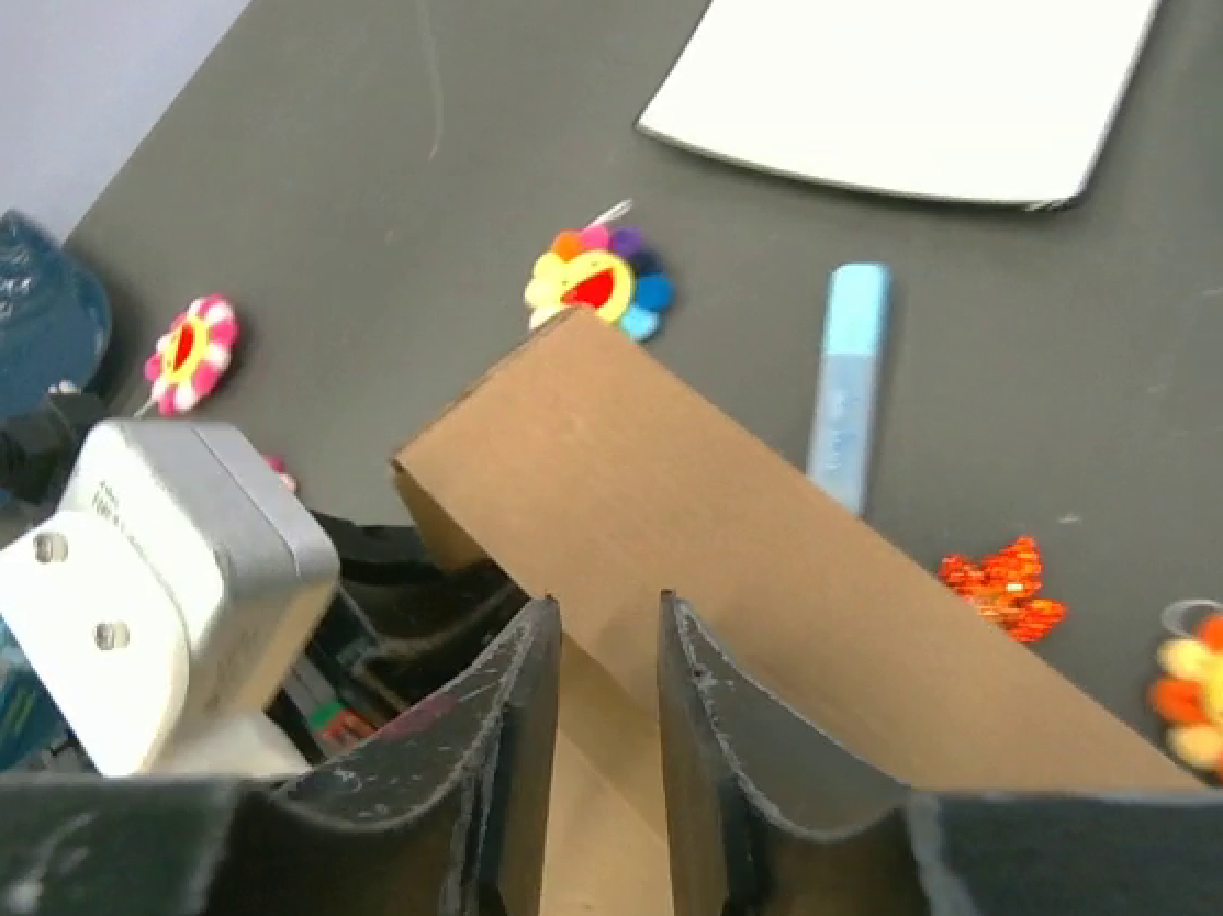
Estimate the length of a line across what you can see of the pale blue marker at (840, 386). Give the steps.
Actual size ~ 2.4 cm
Edge pixels: (820, 384), (877, 390)
Size in pixels = sqrt((877 - 820)**2 + (390 - 384)**2) = 57 px
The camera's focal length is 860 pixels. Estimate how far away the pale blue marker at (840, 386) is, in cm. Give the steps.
Depth = focal length * actual size / size in pixels = 860 * 2.4 / 57 = 36.2 cm
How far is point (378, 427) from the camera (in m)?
0.445
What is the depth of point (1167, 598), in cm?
31.5
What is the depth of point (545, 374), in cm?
20.1
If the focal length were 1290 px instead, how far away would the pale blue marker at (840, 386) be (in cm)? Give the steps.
Depth = focal length * actual size / size in pixels = 1290 * 2.4 / 57 = 54.3 cm
